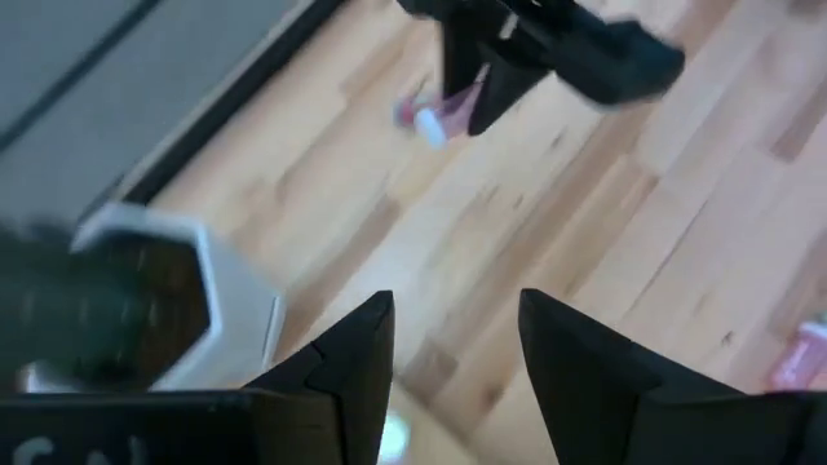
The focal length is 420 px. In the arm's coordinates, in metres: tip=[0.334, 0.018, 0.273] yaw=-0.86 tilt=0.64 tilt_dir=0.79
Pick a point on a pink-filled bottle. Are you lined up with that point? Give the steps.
Pink-filled bottle: pixel (799, 366)
Where the gripper would land, going straight down: (449, 347)
Error right in the picture ~ 0.284 m
Error up in the picture ~ -0.016 m
Picture right, in the arm's axes = (cos(yaw), sin(yaw)) = (cos(-0.86), sin(-0.86)) = (0.652, -0.758)
Picture up, in the arm's axes = (-sin(yaw), cos(yaw)) = (0.758, 0.652)
Move = error right * picture right + error up * picture up = 0.284 * (0.652, -0.758) + (-0.016) * (0.758, 0.652) = (0.173, -0.226) m
Goal = tip + move = (0.334, 0.018) + (0.173, -0.226) = (0.507, -0.208) m
Length of the move = sqrt(0.173**2 + (-0.226)**2) = 0.285 m
Lined up (within 0.02 m)? 0.285 >= 0.02, so no
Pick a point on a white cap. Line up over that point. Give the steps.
White cap: pixel (429, 127)
Where the gripper would land, going straight down: (449, 347)
Error right in the picture ~ -0.011 m
Error up in the picture ~ 0.125 m
Picture right, in the arm's axes = (cos(yaw), sin(yaw)) = (cos(-0.86), sin(-0.86)) = (0.652, -0.758)
Picture up, in the arm's axes = (-sin(yaw), cos(yaw)) = (0.758, 0.652)
Move = error right * picture right + error up * picture up = -0.011 * (0.652, -0.758) + 0.125 * (0.758, 0.652) = (0.088, 0.090) m
Goal = tip + move = (0.334, 0.018) + (0.088, 0.090) = (0.422, 0.108) m
Length of the move = sqrt(0.088**2 + 0.090**2) = 0.126 m
Lined up before moving (within 0.02 m)? 0.126 >= 0.02, so no
